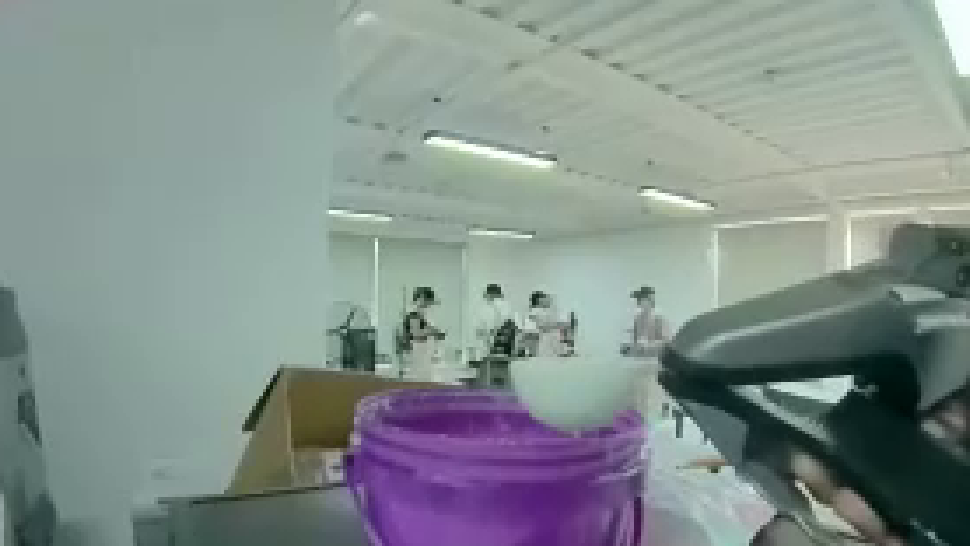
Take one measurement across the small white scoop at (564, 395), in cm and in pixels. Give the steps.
Physical size ≈ 3.8 cm
Edges: (520, 395), (635, 395)
Size in the image = 635 − 520 = 115 px
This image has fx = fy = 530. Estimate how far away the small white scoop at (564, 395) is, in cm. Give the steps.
Depth = focal length × physical size ÷ size in the image = 530 × 3.8 ÷ 115 = 17.5 cm
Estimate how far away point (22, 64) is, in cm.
101.2
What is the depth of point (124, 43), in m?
1.154
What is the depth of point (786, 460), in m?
0.157
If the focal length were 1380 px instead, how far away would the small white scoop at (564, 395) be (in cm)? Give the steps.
Depth = focal length × physical size ÷ size in the image = 1380 × 3.8 ÷ 115 = 45.6 cm
